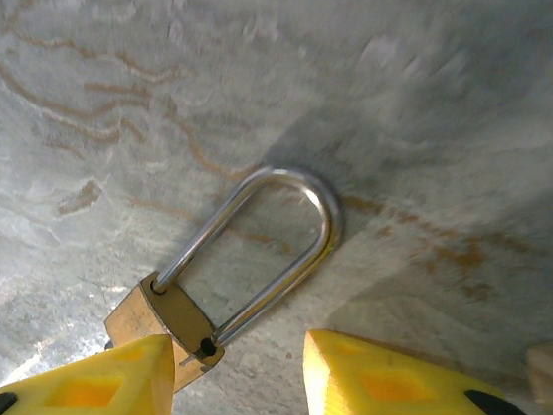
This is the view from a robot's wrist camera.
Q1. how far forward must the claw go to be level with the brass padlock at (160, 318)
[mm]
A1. 10

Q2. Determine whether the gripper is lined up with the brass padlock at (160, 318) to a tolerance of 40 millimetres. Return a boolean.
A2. True

